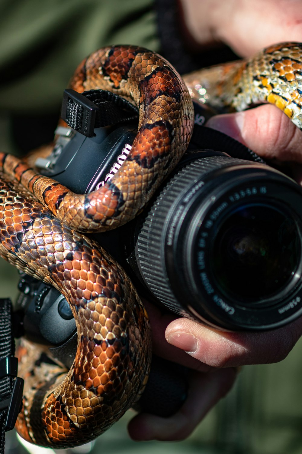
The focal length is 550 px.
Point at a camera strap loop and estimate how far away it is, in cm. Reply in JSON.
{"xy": [95, 110], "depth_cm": 21.4}
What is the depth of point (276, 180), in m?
0.20
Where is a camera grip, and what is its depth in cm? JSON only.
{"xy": [164, 388], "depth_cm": 25.6}
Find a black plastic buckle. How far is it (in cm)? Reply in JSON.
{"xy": [79, 112], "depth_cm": 21.8}
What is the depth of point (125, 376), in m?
0.21
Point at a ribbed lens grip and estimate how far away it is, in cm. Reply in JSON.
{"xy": [159, 221], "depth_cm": 20.9}
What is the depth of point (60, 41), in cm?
36.7
